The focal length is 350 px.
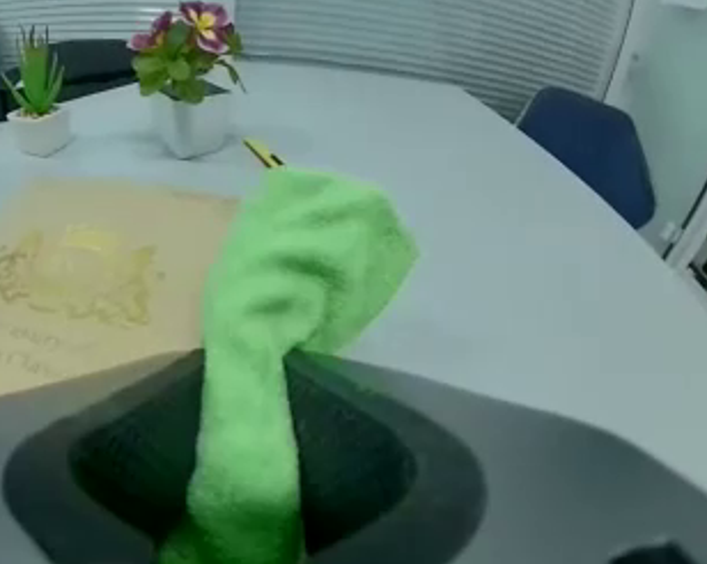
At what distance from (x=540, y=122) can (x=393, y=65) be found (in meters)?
0.371

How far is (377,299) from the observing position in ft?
0.464

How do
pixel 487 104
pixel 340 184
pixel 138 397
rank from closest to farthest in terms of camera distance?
pixel 138 397 → pixel 340 184 → pixel 487 104

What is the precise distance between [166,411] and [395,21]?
2.916ft

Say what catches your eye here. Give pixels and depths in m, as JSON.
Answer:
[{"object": "cloth", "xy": [285, 280], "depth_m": 0.116}, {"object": "book", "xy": [56, 285], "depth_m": 0.118}]

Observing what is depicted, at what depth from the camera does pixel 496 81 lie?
0.825m

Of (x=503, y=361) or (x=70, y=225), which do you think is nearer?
(x=70, y=225)

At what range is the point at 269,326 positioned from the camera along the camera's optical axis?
11.1 centimetres

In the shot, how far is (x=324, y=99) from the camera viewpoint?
0.518 m

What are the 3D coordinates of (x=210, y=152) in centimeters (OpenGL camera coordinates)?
(-14.6, 13.2, -31.8)

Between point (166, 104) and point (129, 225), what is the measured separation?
175 mm

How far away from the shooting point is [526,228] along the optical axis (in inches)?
13.13

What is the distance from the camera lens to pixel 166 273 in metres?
0.142

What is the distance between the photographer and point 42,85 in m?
0.209

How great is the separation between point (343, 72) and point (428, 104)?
9.64 inches

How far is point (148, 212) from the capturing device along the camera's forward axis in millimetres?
165

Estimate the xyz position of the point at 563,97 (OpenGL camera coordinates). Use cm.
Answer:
(52.2, 39.3, -72.8)

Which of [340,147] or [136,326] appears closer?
[136,326]
